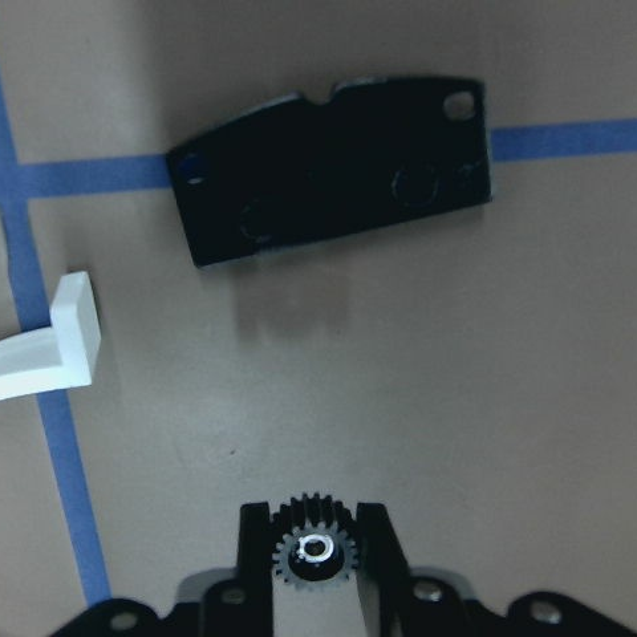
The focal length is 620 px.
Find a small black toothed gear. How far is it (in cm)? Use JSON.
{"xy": [316, 554], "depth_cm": 15.6}
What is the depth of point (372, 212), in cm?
17.5
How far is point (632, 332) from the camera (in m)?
0.210
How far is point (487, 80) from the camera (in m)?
0.174
